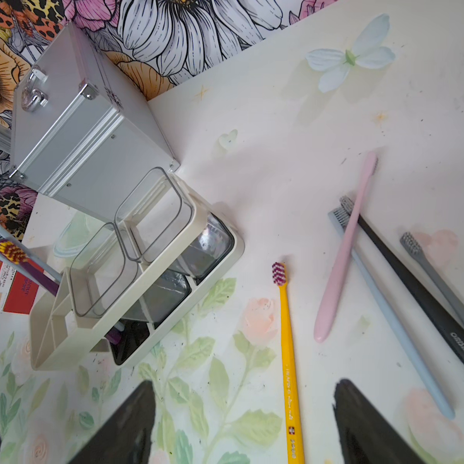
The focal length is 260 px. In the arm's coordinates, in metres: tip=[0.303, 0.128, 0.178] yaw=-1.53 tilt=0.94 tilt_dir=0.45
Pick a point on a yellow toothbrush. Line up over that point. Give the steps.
Yellow toothbrush: at (287, 342)
Spot straight below the gripper: (336, 367)
Offset right in the image ≈ -0.043 m
Offset up in the image ≈ 0.020 m
Image right, in the arm's axes = (cos(yaw), sin(yaw)) = (cos(-1.53), sin(-1.53)) = (0.041, -0.999)
Image up, in the arm's axes = (-sin(yaw), cos(yaw)) = (0.999, 0.041)
Move = offset right × image right + offset up × image up = -0.043 × (0.041, -0.999) + 0.020 × (0.999, 0.041) = (0.018, 0.044) m
Goal = tip + move = (0.303, 0.128) + (0.018, 0.044) = (0.321, 0.172) m
Distance to move = √(0.018² + 0.044²) = 0.048 m
Already lined up (within 0.02 m)? 0.048 ≥ 0.02, so no
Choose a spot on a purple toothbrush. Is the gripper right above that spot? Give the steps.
Purple toothbrush: at (41, 277)
Spot straight below the gripper: (336, 367)
Offset right in the image ≈ -0.266 m
Offset up in the image ≈ 0.078 m
Image right, in the arm's axes = (cos(yaw), sin(yaw)) = (cos(-1.53), sin(-1.53)) = (0.041, -0.999)
Image up, in the arm's axes = (-sin(yaw), cos(yaw)) = (0.999, 0.041)
Move = offset right × image right + offset up × image up = -0.266 × (0.041, -0.999) + 0.078 × (0.999, 0.041) = (0.067, 0.269) m
Goal = tip + move = (0.303, 0.128) + (0.067, 0.269) = (0.370, 0.397) m
Distance to move = √(0.067² + 0.269²) = 0.277 m
Lined up (within 0.02 m)? 0.277 ≥ 0.02, so no
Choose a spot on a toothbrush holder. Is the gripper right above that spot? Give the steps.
Toothbrush holder: at (60, 342)
Spot straight below the gripper: (336, 367)
Offset right in the image ≈ -0.250 m
Offset up in the image ≈ 0.018 m
Image right, in the arm's axes = (cos(yaw), sin(yaw)) = (cos(-1.53), sin(-1.53)) = (0.041, -0.999)
Image up, in the arm's axes = (-sin(yaw), cos(yaw)) = (0.999, 0.041)
Move = offset right × image right + offset up × image up = -0.250 × (0.041, -0.999) + 0.018 × (0.999, 0.041) = (0.008, 0.250) m
Goal = tip + move = (0.303, 0.128) + (0.008, 0.250) = (0.311, 0.378) m
Distance to move = √(0.008² + 0.250²) = 0.250 m
Lined up (within 0.02 m)? 0.250 ≥ 0.02, so no
